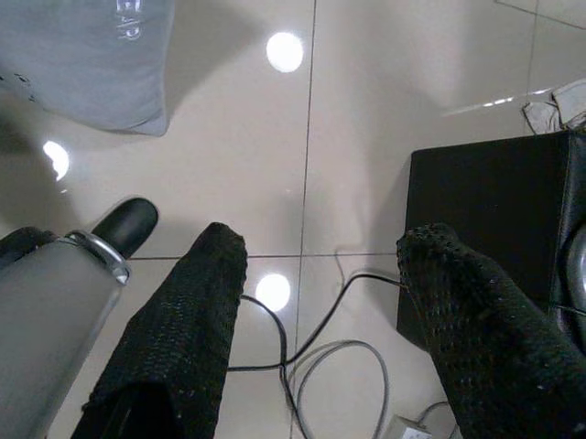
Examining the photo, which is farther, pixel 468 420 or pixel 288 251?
pixel 288 251

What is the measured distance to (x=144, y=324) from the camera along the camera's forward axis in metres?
0.063

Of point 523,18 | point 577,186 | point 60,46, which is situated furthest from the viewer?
point 523,18

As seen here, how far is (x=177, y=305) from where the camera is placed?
65 mm

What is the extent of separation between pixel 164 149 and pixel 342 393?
61.1 centimetres

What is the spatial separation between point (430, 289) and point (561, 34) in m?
1.150

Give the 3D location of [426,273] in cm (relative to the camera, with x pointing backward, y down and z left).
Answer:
(-8.7, 1.4, -3.2)

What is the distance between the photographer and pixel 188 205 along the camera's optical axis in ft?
2.126

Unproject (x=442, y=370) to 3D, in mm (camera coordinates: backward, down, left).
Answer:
(-78, 33, -33)

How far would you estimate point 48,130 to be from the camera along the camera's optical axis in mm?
571

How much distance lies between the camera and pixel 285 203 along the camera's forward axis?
70.7cm

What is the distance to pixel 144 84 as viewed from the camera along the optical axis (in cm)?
46.4

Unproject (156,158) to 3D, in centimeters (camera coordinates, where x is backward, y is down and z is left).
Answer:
(-62.0, -9.8, 23.0)

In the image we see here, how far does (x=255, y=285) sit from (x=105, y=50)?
457 millimetres

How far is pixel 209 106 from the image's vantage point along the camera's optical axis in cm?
64.1

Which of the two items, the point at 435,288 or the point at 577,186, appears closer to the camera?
the point at 435,288

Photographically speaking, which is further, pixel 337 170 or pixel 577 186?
pixel 337 170

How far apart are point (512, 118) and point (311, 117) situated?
53.5 centimetres

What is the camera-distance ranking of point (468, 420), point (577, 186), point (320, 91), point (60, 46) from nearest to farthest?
point (468, 420) → point (60, 46) → point (577, 186) → point (320, 91)

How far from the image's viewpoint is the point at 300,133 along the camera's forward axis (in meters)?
0.706

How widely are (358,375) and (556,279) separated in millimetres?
447

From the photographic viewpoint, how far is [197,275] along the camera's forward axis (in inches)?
2.82

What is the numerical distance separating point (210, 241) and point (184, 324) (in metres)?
0.028
